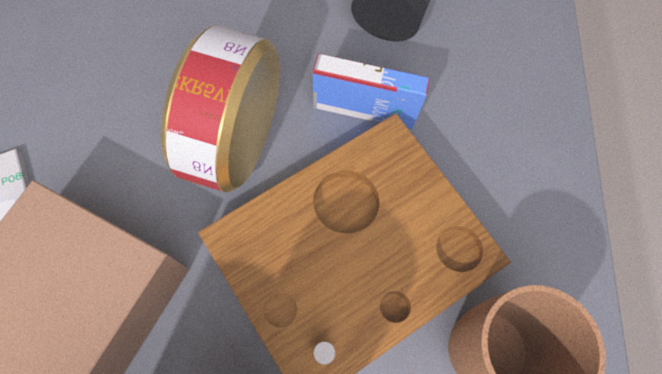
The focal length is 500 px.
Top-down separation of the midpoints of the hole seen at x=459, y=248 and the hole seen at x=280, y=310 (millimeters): 99 mm
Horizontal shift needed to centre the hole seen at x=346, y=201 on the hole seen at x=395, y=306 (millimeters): 61 mm
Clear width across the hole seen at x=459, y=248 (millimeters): 25 mm
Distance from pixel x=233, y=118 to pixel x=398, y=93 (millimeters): 98 mm
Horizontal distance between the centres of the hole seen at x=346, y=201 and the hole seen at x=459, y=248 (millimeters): 65 mm
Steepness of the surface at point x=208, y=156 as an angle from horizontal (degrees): 55 deg
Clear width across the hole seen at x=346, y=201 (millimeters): 36 mm
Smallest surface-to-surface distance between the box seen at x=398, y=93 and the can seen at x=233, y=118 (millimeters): 20 mm
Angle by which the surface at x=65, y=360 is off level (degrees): 0 deg
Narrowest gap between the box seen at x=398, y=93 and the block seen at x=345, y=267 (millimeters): 5 mm
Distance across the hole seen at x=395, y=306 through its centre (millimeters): 16 mm
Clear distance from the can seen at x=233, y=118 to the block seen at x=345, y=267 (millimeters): 10 mm
